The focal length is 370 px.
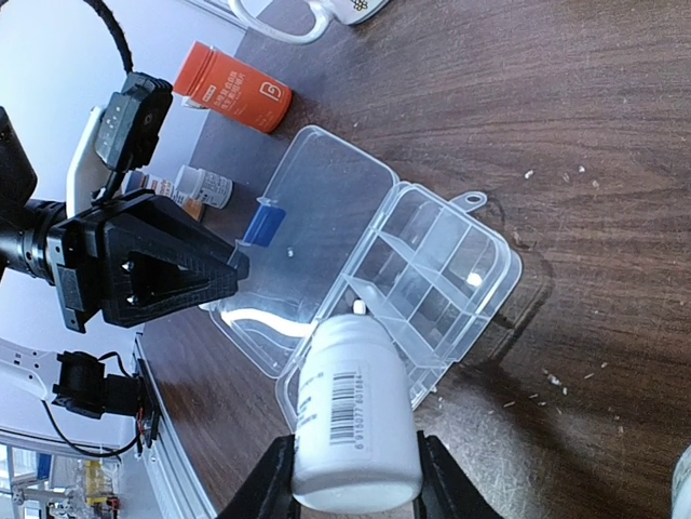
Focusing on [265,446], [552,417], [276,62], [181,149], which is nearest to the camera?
[552,417]

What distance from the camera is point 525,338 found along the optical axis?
0.112 m

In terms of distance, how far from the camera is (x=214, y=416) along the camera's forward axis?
0.279 m

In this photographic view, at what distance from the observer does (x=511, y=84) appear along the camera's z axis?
141 mm

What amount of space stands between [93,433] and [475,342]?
83.9 cm

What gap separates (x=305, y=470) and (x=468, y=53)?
19.3 centimetres

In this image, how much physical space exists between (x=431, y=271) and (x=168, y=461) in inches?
15.88

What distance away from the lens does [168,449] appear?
35.9 centimetres

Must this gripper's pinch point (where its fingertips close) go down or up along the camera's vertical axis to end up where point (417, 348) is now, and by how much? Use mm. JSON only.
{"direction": "up", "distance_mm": 20}

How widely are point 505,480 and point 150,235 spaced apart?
0.196 meters

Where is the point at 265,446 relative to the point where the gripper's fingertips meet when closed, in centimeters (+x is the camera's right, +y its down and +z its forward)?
(-5.7, 6.7, 11.8)

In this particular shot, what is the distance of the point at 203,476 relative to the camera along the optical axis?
0.272 meters

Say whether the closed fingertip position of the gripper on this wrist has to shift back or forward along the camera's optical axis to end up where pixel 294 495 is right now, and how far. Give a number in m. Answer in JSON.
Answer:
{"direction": "back", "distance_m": 0.021}

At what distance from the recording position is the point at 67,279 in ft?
0.516

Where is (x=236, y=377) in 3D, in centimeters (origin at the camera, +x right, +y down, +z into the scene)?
(-8.7, 9.2, 26.1)

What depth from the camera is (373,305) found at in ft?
0.493

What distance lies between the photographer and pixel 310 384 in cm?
9.1

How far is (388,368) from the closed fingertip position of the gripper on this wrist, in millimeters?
27

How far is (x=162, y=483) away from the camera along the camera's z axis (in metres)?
0.351

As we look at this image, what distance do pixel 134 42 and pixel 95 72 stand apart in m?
0.104

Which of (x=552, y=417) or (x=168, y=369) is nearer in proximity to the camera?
(x=552, y=417)

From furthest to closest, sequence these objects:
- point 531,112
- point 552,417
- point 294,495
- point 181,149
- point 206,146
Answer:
point 181,149, point 206,146, point 531,112, point 552,417, point 294,495

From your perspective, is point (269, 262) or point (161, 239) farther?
point (269, 262)

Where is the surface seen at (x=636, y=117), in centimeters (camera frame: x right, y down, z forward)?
(10.0, -4.9, 9.5)

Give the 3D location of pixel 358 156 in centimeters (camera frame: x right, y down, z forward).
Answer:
(0.5, -6.0, 21.2)

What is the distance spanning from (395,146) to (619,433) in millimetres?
167

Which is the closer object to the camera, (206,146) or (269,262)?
(269,262)
